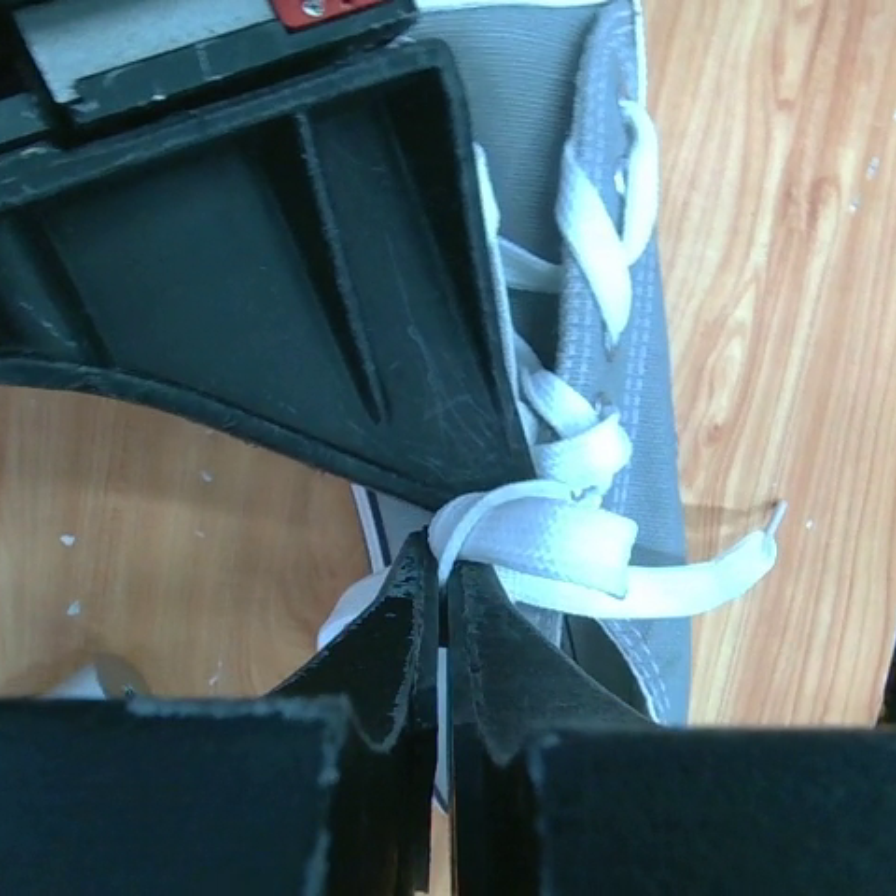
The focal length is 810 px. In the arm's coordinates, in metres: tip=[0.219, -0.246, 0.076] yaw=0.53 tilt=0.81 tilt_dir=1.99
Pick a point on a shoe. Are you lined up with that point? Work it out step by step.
Shoe: pixel (579, 532)
Where the gripper would land if it went straight down: (414, 499)
Error right in the picture ≈ 0.018 m
Error up in the picture ≈ 0.007 m (measured parallel to the ground, though from here the point appears below the landing spot)
Picture right, in the arm's axes = (cos(yaw), sin(yaw)) = (cos(0.53), sin(0.53)) = (0.863, 0.506)
Picture up, in the arm's axes = (-sin(yaw), cos(yaw)) = (-0.506, 0.863)
Move = error right × picture right + error up × picture up = 0.018 × (0.863, 0.506) + 0.007 × (-0.506, 0.863) = (0.012, 0.015) m
Goal = tip + move = (0.219, -0.246) + (0.012, 0.015) = (0.231, -0.231) m
Length of the move = √(0.012² + 0.015²) = 0.019 m
Lined up (within 0.02 m)? 0.019 < 0.02, so yes
